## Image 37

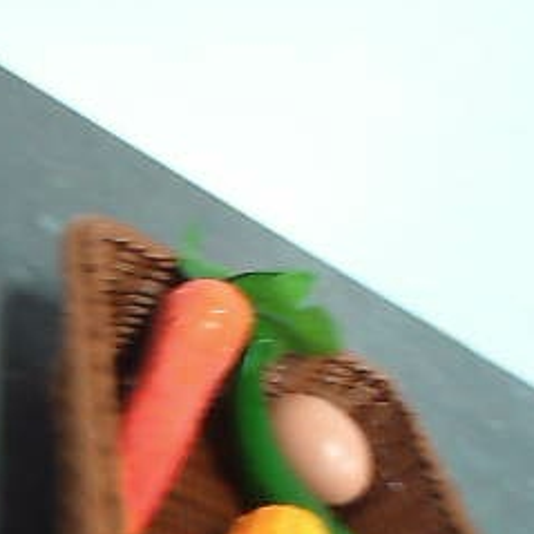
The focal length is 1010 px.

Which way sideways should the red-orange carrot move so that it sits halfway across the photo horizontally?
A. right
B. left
A
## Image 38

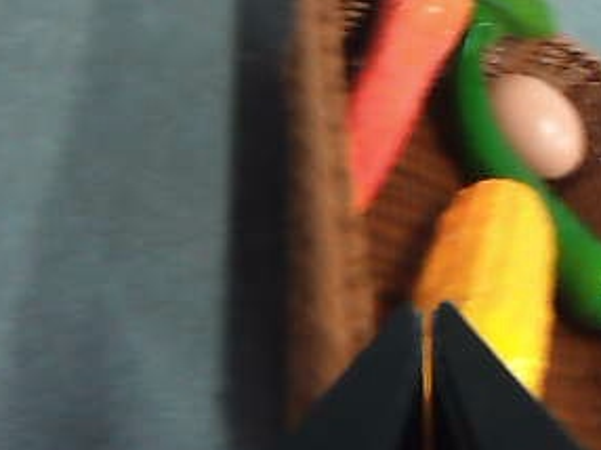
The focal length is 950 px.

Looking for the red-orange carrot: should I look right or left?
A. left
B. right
B
